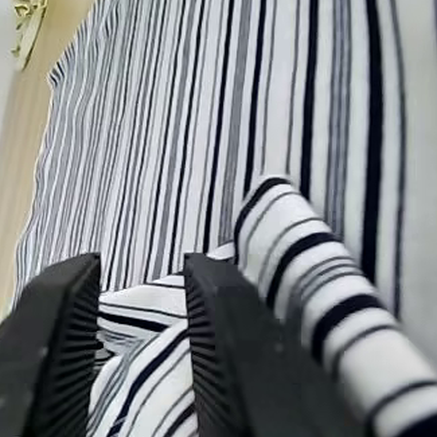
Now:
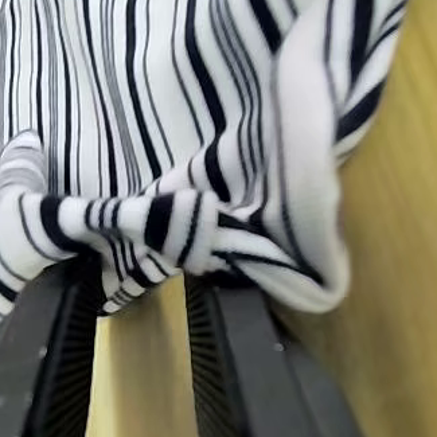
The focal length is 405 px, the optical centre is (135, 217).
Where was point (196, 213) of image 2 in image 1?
moved
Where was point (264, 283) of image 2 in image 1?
moved
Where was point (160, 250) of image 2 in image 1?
moved
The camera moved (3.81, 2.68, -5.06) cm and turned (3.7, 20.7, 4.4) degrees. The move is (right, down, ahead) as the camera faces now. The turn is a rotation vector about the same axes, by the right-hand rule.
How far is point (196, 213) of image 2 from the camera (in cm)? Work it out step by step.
Match in image 1: it moved, so can't triangulate
Depth ≈ 6.7 cm
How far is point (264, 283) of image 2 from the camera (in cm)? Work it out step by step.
Match in image 1: it moved, so can't triangulate
Depth ≈ 7.1 cm
